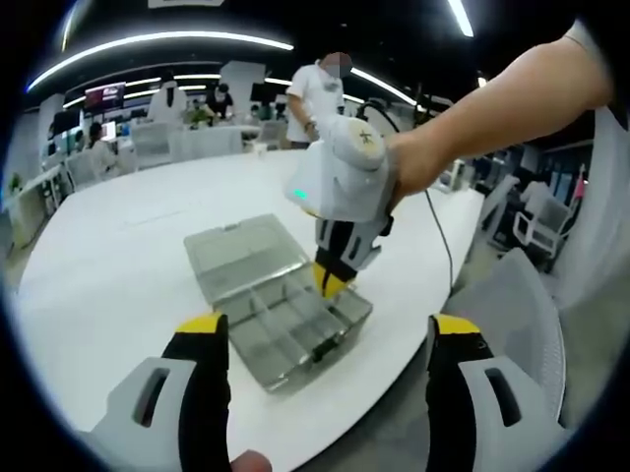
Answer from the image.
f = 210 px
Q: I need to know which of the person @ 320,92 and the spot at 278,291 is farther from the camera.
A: the person @ 320,92
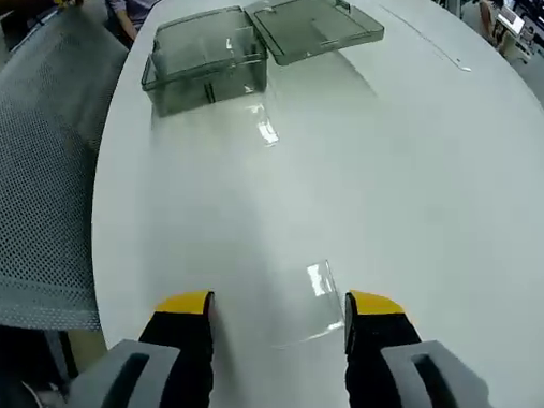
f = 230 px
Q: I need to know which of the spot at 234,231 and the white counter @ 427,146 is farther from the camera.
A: the white counter @ 427,146
